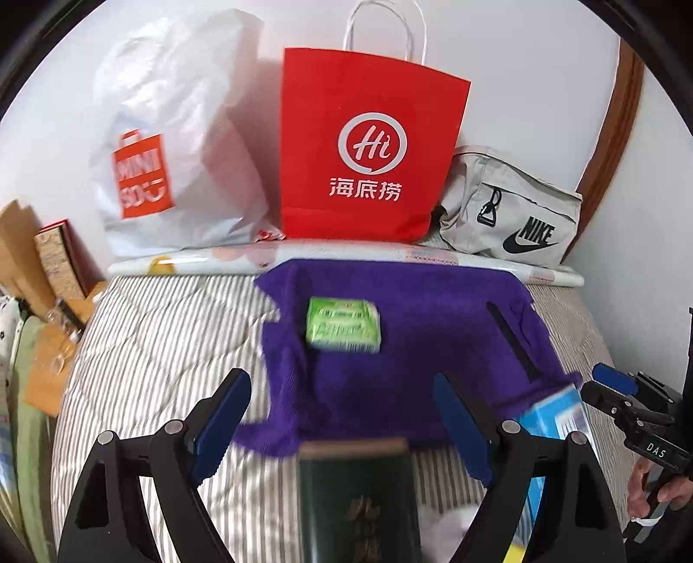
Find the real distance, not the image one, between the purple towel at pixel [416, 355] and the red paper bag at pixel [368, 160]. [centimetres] They're about 24.1 centimetres apart.
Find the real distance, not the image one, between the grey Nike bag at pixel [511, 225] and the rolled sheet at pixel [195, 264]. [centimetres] They're about 46.8 centimetres apart.
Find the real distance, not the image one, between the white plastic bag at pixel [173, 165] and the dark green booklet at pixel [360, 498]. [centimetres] They're about 33.5 centimetres apart.
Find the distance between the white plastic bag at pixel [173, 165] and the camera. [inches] The camera is 8.3 inches from the white plastic bag at pixel [173, 165].
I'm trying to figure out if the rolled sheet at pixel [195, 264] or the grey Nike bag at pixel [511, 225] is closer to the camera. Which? The nearer one is the rolled sheet.
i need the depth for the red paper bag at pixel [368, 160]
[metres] The camera is 0.301 metres from the red paper bag at pixel [368, 160].
